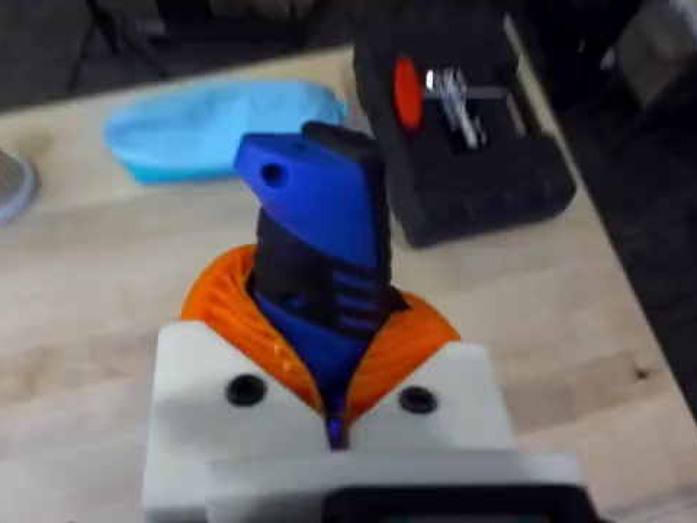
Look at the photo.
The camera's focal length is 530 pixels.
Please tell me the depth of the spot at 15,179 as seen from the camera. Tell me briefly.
The spot at 15,179 has a depth from the camera of 51.7 cm.
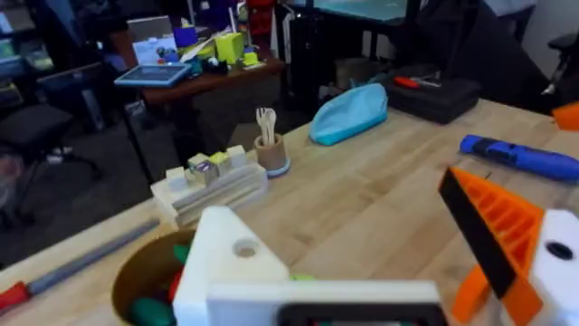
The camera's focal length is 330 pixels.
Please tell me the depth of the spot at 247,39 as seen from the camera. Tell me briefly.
The spot at 247,39 has a depth from the camera of 174.0 cm.
